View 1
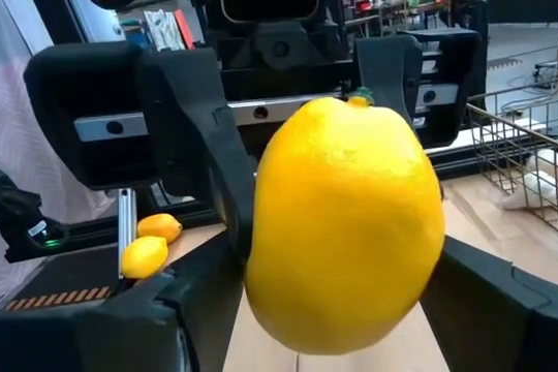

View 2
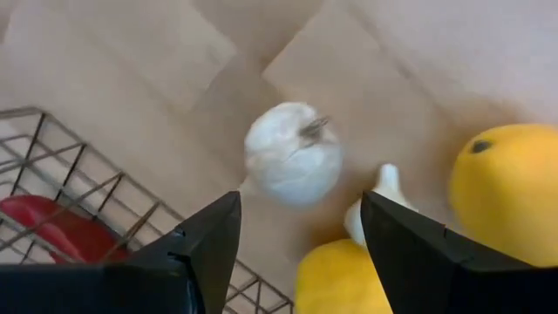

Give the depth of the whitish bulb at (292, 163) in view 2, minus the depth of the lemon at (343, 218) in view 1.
0.042 meters

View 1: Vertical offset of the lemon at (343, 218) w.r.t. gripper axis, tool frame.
up 0.025 meters

